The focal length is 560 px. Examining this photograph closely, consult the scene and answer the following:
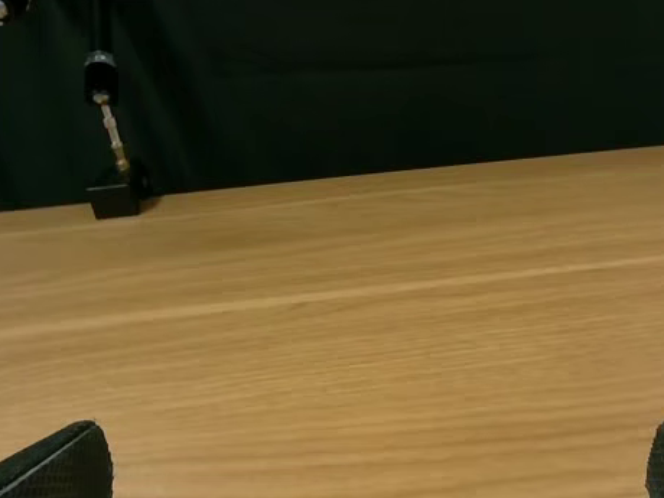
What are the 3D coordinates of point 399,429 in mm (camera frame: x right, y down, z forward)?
(37, 98, 302)

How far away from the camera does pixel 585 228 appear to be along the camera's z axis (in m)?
0.47

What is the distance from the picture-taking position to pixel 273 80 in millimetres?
681

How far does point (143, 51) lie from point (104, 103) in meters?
0.12

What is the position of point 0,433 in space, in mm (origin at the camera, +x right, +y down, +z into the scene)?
(-192, 108, 339)

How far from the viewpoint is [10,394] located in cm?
36.8

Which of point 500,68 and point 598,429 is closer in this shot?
point 598,429

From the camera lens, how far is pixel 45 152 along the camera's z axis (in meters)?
0.71

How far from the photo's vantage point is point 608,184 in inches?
21.04

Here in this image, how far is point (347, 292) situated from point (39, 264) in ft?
0.95

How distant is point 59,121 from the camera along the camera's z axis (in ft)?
2.26

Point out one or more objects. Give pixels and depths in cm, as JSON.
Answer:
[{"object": "dark curtain", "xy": [471, 31], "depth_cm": 64.2}]

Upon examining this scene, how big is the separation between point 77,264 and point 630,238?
475mm

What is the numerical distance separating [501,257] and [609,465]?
0.20 m

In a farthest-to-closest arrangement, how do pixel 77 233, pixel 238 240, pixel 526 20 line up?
pixel 526 20, pixel 77 233, pixel 238 240

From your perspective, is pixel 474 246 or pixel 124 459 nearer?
pixel 124 459

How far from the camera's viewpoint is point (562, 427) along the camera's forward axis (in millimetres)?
286

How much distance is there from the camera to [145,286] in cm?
46.6
